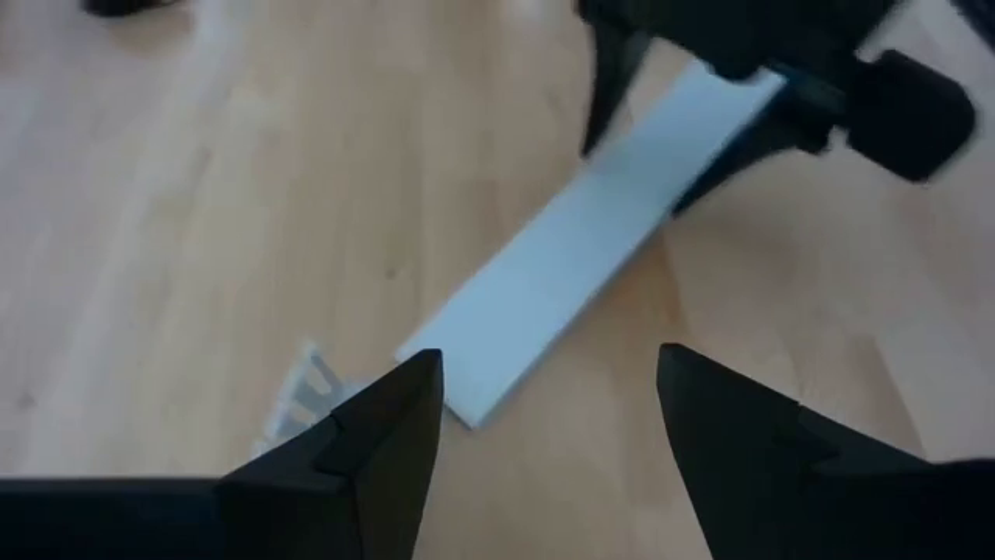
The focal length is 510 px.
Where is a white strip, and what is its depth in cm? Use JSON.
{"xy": [516, 304], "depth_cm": 24.3}
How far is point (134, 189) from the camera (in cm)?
28.9
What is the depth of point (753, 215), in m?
0.273
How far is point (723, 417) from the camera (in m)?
0.078
